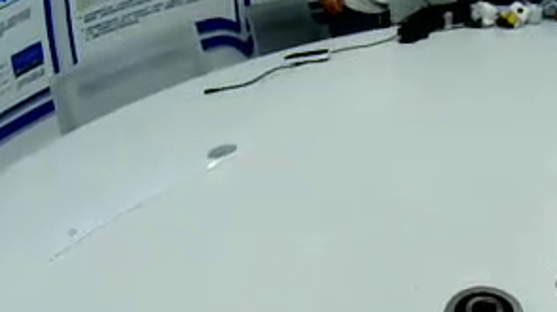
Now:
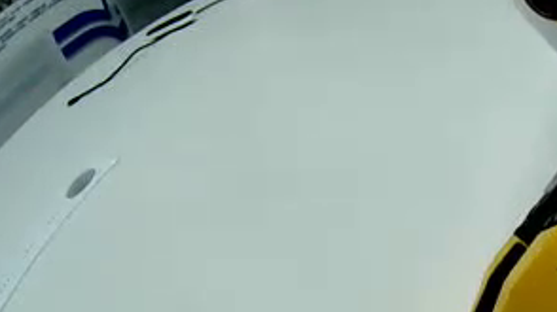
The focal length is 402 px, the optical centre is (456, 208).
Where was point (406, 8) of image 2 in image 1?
[510, 91]
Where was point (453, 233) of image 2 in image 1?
[508, 237]
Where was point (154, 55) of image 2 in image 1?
[292, 77]
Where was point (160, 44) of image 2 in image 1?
[299, 69]
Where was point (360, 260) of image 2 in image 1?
[443, 238]
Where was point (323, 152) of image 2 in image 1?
[430, 175]
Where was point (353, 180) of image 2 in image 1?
[448, 195]
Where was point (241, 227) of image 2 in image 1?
[362, 205]
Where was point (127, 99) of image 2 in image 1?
[268, 103]
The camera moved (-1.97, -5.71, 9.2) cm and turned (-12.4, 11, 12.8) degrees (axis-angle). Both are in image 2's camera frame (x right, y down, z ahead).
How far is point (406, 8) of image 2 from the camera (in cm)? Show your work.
Match in image 1: (510, 91)
Lens distortion: too large to triangulate
Depth ≈ 46.0 cm
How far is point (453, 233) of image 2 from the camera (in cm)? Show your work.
Match in image 1: (508, 237)
Lens distortion: small
Corrected for the turn = (508, 237) rotated by (12.4, -11, -12.8) degrees = (426, 146)
Disparity in y = 146 - 233 = -87 px
Pixels from centre = 146 - 208 = -62 px
Depth = (focal length · move down - pixels from centre · move ahead) / disparity = (402 · (-5.71) - (-62) · 9.2) / (-87) = (-2295.42 - (-570.4)) / (-87) = -1725.02 / (-87) = 19.8 cm
